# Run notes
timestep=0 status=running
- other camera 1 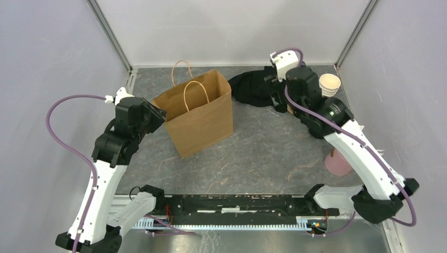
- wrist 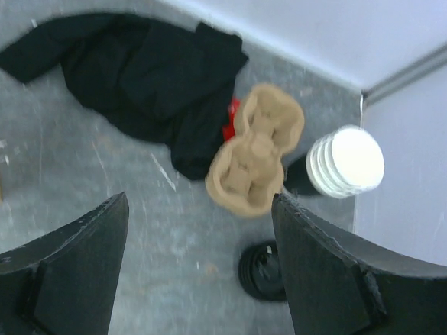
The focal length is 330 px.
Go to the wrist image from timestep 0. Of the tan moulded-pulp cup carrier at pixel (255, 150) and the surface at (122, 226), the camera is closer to the surface at (122, 226).
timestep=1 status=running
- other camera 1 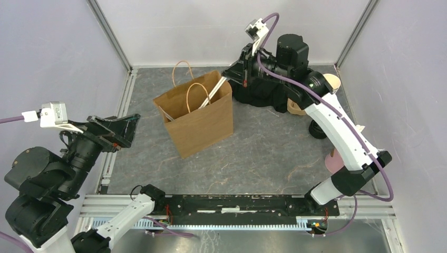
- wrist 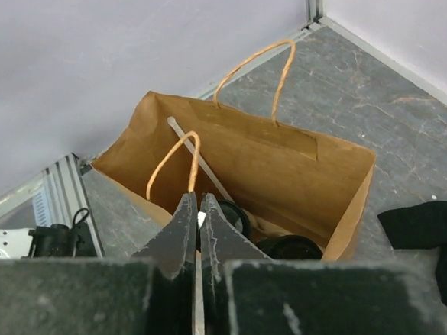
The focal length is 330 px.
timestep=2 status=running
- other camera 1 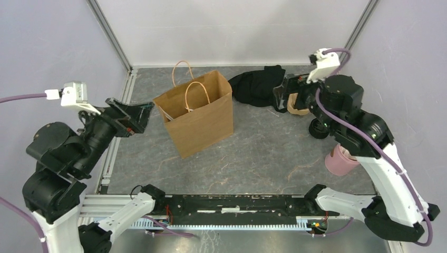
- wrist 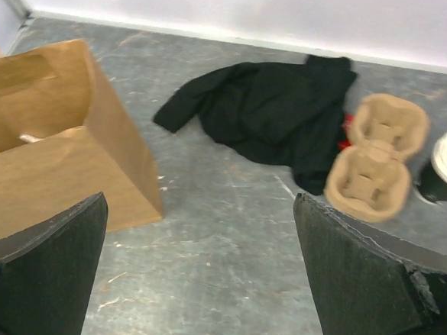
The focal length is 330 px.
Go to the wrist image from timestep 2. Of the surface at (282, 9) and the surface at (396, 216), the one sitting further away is the surface at (282, 9).
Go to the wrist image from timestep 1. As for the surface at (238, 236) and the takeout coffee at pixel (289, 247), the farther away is the takeout coffee at pixel (289, 247).
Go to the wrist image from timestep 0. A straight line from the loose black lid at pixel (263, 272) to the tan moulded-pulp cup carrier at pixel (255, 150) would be 7.2 inches long.
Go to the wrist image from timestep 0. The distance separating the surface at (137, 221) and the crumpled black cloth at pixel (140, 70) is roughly 8.8 inches.
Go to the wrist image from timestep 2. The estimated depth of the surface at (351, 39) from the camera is 27.2 inches.
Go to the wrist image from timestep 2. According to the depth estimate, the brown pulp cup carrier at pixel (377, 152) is 20.7 inches from the camera.
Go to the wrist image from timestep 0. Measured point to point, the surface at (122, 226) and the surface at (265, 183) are 15.4 inches apart.
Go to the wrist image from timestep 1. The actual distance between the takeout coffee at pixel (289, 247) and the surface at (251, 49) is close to 23.5 inches.
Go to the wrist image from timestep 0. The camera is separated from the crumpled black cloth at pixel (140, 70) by 18.7 inches.
